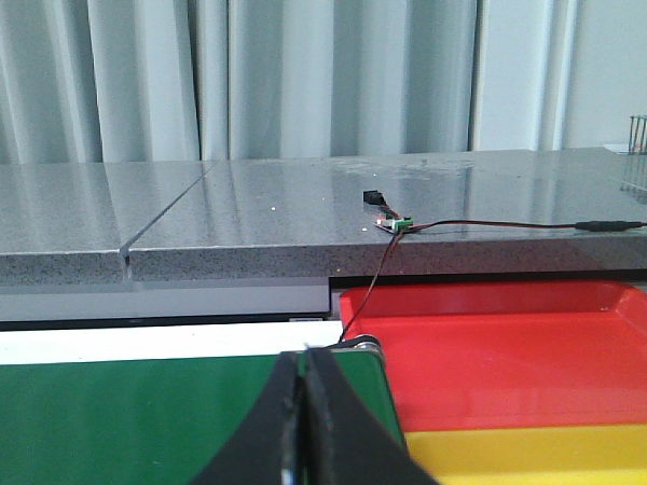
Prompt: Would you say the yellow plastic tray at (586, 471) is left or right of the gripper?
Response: right

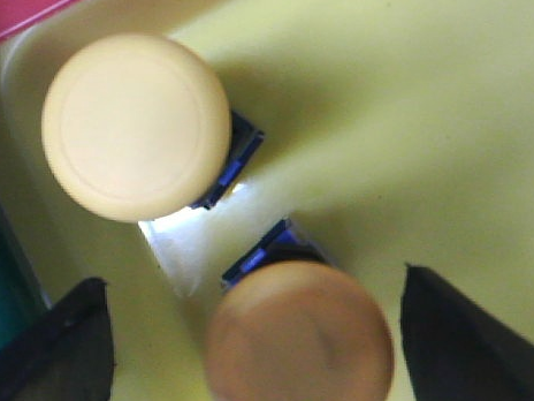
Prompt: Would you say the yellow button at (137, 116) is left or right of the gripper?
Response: left

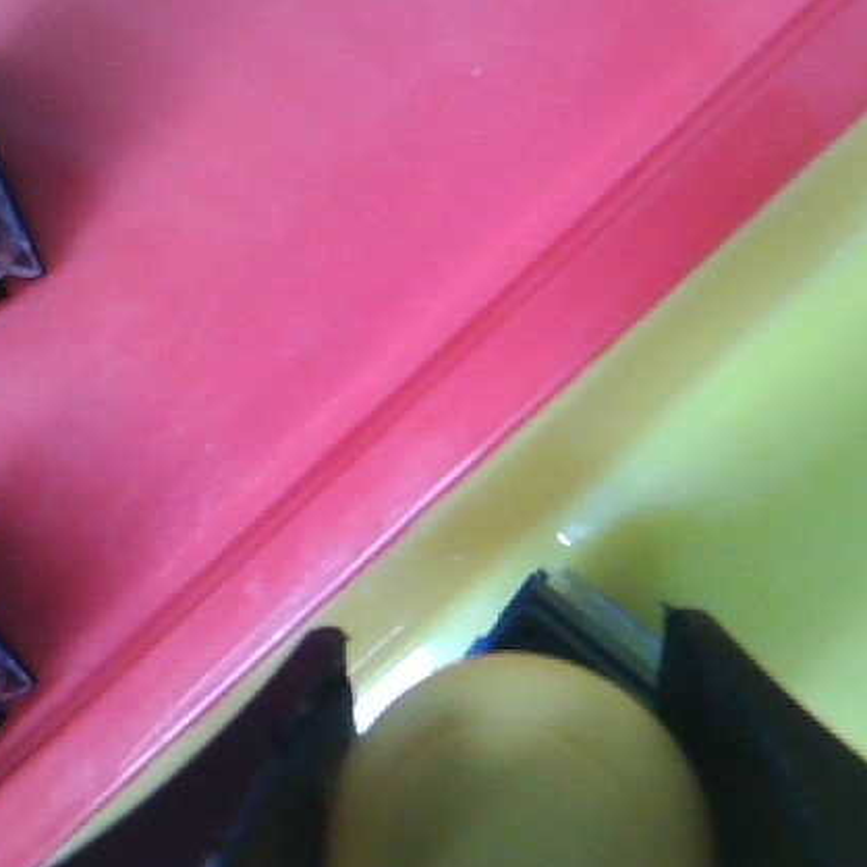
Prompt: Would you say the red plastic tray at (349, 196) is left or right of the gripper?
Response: left

